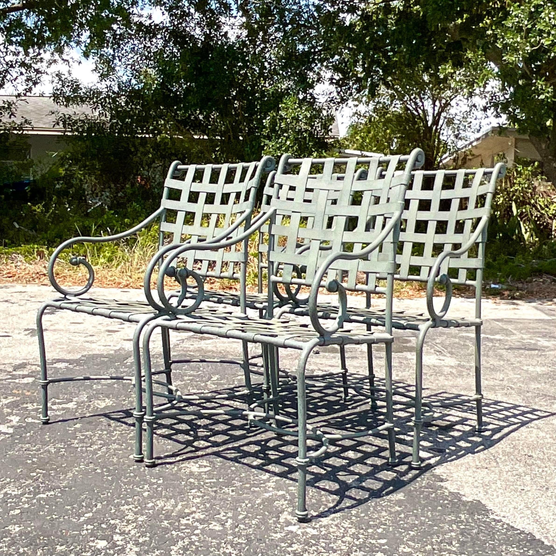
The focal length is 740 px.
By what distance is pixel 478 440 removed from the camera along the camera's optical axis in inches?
130

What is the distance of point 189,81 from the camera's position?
13.1 metres

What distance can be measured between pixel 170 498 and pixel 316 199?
1.44 metres

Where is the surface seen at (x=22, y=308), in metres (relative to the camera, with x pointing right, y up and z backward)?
(-2.41, -0.29, -6.99)

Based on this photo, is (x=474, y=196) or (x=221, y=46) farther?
(x=221, y=46)

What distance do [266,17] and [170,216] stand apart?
4.04 meters

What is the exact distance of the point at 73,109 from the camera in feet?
50.5

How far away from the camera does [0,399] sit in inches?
146

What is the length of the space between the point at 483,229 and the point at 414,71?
30.9ft

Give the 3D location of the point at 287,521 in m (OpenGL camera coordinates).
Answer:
(0.03, -0.78, -2.37)

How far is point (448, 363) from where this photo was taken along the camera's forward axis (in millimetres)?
4980

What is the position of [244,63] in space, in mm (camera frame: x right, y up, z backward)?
(-604, 3863, -13352)

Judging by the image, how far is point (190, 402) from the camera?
378 cm

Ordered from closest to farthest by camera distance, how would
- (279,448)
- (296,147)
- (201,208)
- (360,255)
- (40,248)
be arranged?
(360,255) < (279,448) < (201,208) < (40,248) < (296,147)

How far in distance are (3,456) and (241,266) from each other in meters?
1.28

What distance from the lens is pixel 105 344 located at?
5309 millimetres

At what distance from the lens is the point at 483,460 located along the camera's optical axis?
3010 mm

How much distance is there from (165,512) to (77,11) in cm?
1174

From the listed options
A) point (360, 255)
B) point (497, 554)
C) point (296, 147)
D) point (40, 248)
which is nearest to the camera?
point (497, 554)

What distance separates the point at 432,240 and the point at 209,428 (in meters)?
1.35

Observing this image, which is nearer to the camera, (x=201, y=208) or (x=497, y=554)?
(x=497, y=554)

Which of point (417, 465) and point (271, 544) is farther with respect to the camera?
point (417, 465)

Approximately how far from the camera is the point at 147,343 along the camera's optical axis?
9.27ft
